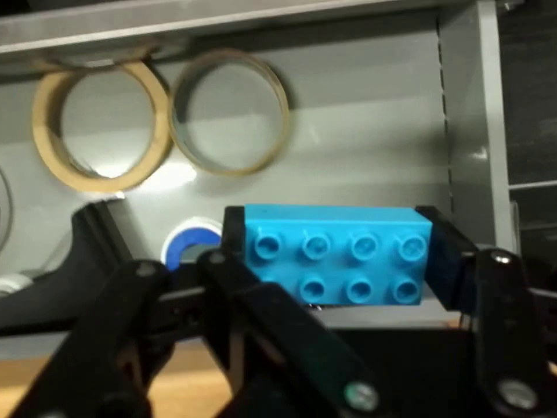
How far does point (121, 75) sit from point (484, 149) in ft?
0.86

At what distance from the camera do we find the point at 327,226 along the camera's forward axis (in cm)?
14.4

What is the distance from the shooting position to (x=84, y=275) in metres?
0.28

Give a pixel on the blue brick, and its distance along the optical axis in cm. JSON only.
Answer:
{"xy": [339, 262], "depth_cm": 14.7}

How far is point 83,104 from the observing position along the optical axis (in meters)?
0.32

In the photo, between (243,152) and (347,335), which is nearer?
(347,335)

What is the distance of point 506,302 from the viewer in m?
0.10

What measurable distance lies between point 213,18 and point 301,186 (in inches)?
5.13

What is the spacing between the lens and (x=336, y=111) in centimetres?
31.7

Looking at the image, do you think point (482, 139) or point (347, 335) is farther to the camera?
point (482, 139)

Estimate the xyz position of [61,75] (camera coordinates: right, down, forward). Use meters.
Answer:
(-0.160, -0.099, 0.308)

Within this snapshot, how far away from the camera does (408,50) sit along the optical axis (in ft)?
1.03

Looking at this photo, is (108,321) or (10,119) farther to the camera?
(10,119)

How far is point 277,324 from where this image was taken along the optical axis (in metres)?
0.08

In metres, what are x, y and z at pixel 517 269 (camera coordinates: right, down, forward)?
(0.061, 0.015, 0.113)

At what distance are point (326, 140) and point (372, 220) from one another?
7.11 inches

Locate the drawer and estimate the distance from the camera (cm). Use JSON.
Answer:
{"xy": [369, 151], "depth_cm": 31.9}

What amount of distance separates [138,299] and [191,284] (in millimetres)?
17

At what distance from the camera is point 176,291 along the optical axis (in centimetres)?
10.9
